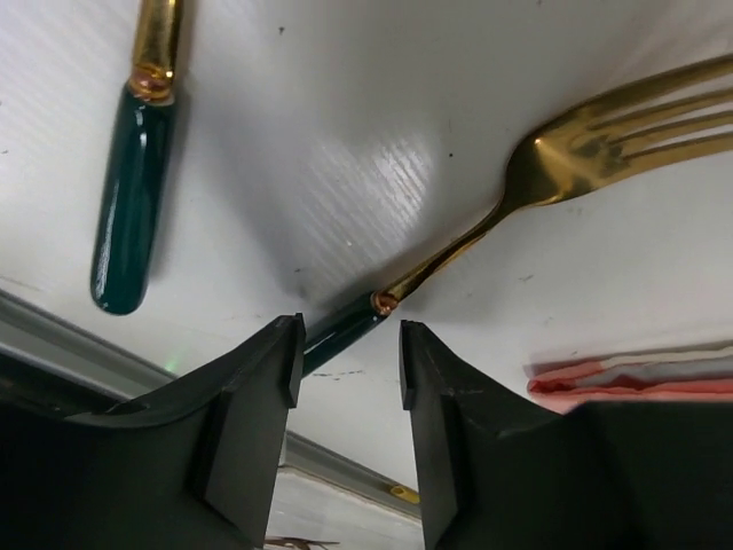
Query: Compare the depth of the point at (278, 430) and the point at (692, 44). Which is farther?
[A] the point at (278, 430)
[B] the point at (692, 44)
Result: A
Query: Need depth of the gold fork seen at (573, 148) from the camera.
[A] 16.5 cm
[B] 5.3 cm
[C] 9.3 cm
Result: C
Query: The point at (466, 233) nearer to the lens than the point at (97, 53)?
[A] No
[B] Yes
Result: A
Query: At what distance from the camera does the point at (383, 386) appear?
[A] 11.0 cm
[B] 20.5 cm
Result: B
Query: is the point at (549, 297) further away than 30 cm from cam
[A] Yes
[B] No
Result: B
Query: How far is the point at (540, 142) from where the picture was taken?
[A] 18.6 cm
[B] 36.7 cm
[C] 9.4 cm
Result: C
